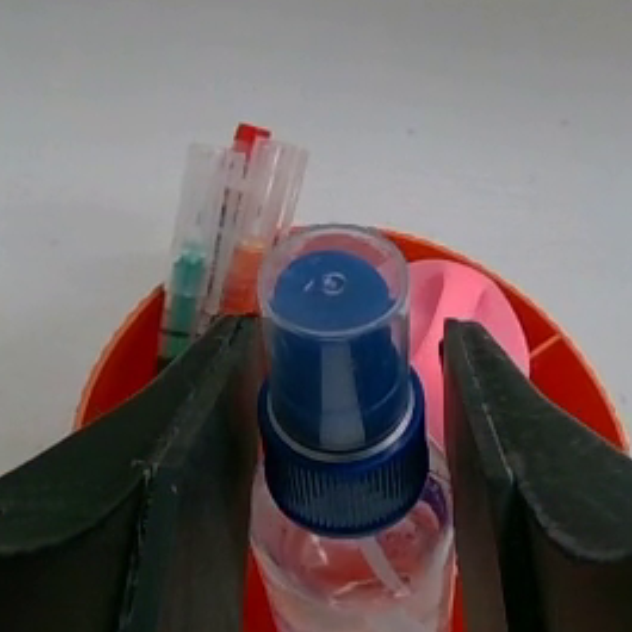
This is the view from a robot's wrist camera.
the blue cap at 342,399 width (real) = 1.7 cm.
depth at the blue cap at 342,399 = 10.5 cm.
